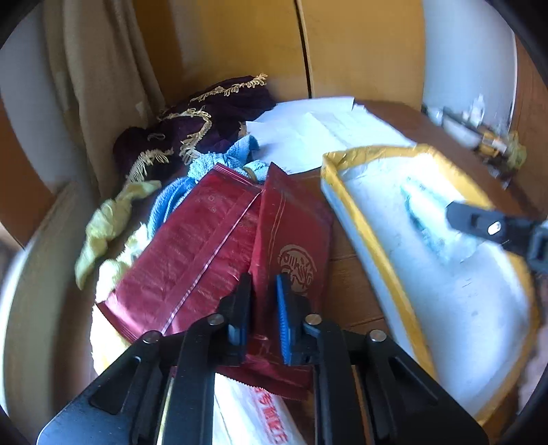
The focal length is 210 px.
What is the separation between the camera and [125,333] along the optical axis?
10.9 centimetres

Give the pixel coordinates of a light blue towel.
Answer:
[219, 161]

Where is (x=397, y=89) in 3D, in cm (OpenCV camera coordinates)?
(42.0, -42.5, 46.4)

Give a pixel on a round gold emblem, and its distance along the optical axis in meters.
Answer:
(297,266), 0.142 meters

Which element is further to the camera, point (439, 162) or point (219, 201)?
point (439, 162)

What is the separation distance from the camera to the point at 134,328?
0.362 feet

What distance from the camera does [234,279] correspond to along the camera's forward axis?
5.62 inches

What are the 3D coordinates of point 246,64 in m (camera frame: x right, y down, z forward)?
(-0.045, -0.413, 0.432)

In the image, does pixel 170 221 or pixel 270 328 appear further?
pixel 170 221

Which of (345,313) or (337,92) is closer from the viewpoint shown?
(345,313)

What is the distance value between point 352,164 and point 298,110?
0.998ft

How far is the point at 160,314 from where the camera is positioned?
0.117 meters

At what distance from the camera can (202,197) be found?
17.0 centimetres

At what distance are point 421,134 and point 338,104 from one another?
0.712 ft

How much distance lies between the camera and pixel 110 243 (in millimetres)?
250

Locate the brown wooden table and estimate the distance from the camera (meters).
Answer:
[346,274], 0.171 meters

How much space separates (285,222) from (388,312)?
112mm

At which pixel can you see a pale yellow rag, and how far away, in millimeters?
(110, 219), 229 millimeters

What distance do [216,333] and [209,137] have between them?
343 millimetres

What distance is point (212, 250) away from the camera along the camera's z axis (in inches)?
5.88

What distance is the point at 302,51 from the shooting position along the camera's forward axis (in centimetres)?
40.7
